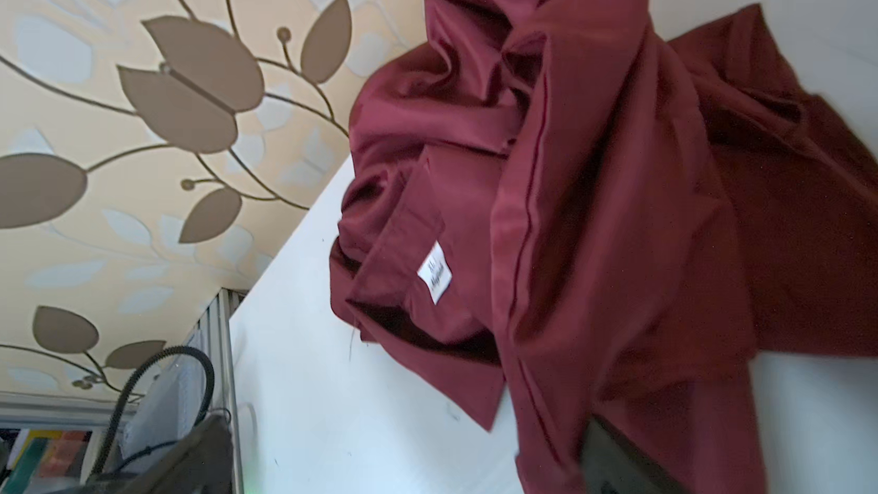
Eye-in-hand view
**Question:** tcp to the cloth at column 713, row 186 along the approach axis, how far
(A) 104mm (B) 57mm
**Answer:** A

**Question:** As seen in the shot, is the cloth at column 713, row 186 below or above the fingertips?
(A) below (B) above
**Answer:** B

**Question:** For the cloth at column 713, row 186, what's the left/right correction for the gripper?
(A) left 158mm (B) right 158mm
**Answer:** B

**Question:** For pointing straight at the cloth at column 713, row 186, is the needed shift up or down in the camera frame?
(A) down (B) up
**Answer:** B

